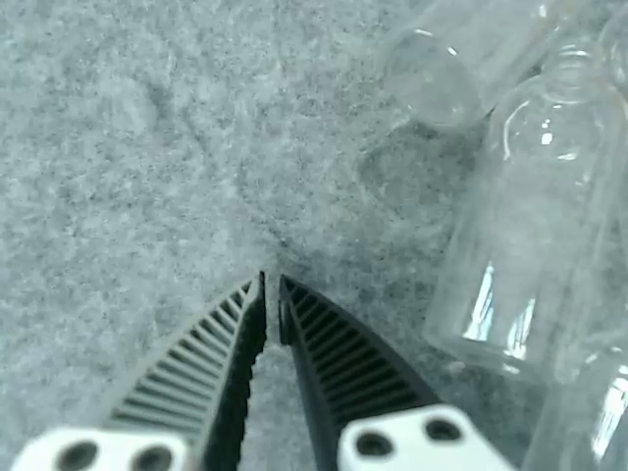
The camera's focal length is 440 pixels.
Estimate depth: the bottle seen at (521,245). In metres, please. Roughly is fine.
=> 0.14
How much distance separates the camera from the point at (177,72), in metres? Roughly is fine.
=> 0.16
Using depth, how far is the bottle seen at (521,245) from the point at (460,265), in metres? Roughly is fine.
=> 0.02
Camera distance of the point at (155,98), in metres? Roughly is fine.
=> 0.16
